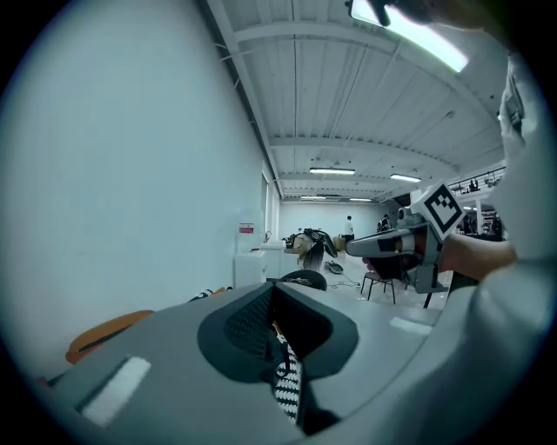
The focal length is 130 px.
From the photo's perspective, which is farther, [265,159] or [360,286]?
[265,159]

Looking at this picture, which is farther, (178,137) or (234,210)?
(234,210)

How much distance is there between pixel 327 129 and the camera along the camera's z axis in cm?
208.4

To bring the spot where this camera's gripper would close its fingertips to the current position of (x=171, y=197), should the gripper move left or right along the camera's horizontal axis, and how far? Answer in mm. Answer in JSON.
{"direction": "left", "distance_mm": 576}

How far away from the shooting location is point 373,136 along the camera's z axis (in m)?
2.038

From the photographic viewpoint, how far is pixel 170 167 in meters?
0.560

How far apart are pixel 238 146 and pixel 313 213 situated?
4.506 m

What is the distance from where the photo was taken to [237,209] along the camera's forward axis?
147.6 centimetres

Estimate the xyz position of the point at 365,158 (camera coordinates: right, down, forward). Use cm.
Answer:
(233.4, -165.7, 291.5)

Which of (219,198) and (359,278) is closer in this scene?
(219,198)

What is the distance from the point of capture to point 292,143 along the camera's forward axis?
237.4 cm

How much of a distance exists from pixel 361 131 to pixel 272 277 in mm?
3278

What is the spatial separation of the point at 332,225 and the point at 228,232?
4977mm

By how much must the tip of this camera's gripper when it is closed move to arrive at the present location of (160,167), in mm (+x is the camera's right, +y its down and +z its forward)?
(-588, -321, 390)

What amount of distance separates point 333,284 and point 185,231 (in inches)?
105.46

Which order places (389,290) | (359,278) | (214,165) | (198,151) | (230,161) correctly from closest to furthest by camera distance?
(198,151) → (214,165) → (230,161) → (389,290) → (359,278)

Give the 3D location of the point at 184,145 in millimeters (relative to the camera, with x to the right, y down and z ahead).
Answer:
(-566, -460, 636)

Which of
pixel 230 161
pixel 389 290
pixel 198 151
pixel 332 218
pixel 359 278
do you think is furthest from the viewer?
pixel 332 218

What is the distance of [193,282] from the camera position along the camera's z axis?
0.733 m

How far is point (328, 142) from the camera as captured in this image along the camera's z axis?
230.9 centimetres

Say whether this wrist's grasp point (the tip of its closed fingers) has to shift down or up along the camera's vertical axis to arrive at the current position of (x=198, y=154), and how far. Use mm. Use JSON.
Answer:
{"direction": "up", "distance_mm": 520}

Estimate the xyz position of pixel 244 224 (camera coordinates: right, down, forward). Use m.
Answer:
(-0.336, 0.041, 1.350)

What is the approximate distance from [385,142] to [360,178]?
1.995 m

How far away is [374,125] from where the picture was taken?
1.740m

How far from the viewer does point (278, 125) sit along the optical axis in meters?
2.085

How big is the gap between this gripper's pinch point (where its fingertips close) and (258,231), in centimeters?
128.4

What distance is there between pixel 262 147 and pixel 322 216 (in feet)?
12.492
